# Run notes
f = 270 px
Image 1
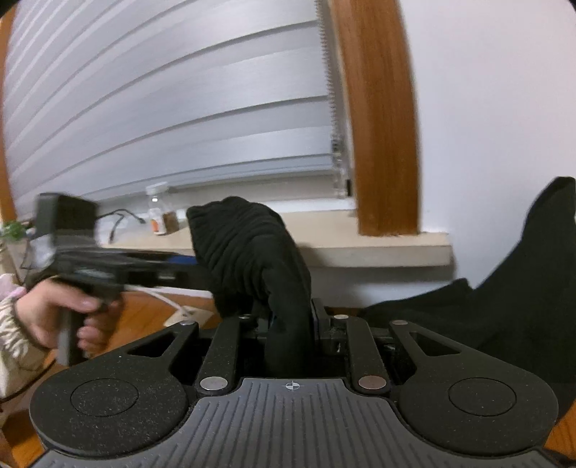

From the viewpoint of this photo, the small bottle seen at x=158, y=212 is 41.2 centimetres away.
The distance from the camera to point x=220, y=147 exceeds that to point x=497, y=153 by 10.3 centimetres.
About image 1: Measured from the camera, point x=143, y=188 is 41.2 centimetres away.
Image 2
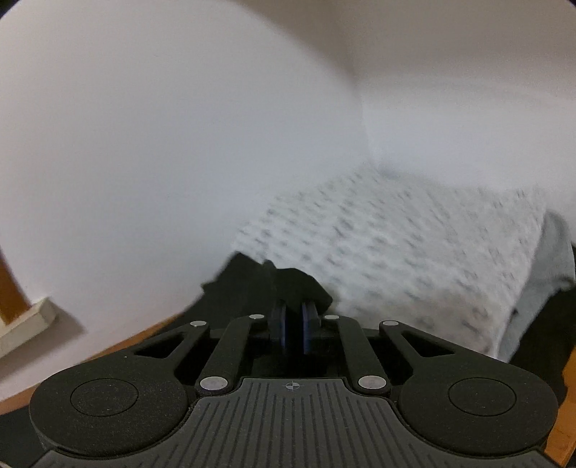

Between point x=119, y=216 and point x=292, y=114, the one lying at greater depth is point x=292, y=114.
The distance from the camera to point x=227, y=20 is 31.6 centimetres.
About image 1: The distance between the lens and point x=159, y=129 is 36.2 centimetres.
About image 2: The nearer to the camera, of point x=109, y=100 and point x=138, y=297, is point x=109, y=100.
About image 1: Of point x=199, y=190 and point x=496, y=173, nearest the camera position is point x=496, y=173.
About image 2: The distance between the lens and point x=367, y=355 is 6.8 centimetres.
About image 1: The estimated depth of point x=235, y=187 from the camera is 41.4 centimetres.
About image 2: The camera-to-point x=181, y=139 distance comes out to 33.8 centimetres.
